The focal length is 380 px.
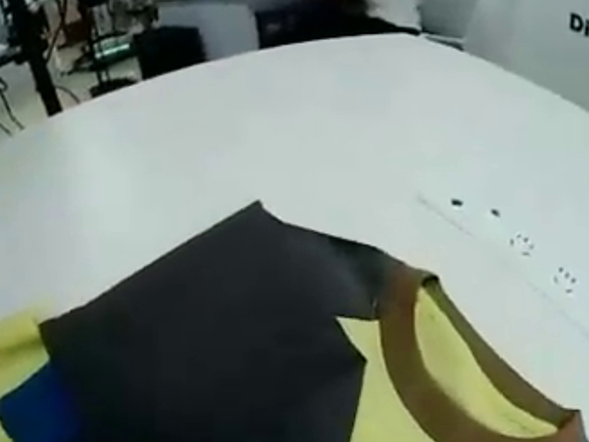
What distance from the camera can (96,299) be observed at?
0.589 feet

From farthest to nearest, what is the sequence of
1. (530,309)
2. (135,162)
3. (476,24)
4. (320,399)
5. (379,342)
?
1. (476,24)
2. (135,162)
3. (530,309)
4. (379,342)
5. (320,399)

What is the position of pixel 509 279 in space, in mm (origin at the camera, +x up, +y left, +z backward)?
(-31, -145, -222)

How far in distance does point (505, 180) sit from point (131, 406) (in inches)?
13.69

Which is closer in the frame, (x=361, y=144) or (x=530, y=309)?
(x=530, y=309)

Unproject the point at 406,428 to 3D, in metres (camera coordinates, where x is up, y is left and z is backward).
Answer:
(-0.086, -0.054, -0.144)

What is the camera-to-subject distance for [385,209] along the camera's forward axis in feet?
0.890

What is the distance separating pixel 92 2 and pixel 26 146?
2.630 metres

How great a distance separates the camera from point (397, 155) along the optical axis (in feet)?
1.104

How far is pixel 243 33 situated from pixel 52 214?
1.913 m

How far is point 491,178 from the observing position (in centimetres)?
31.8

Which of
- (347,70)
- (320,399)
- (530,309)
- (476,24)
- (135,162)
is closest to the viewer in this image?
(320,399)

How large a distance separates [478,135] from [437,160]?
106mm

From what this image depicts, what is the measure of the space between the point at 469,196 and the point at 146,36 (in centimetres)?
263.3

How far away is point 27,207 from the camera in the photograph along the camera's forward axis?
0.279m

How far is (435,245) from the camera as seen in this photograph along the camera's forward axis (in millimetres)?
243

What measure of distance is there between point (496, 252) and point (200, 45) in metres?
2.362

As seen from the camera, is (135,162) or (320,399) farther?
(135,162)

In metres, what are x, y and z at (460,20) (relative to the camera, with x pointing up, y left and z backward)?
(1.031, -0.893, -1.614)

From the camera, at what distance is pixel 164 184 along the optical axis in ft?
0.972

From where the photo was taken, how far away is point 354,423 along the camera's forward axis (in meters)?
0.145

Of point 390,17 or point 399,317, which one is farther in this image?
point 390,17

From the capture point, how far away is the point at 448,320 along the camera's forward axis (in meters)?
0.188
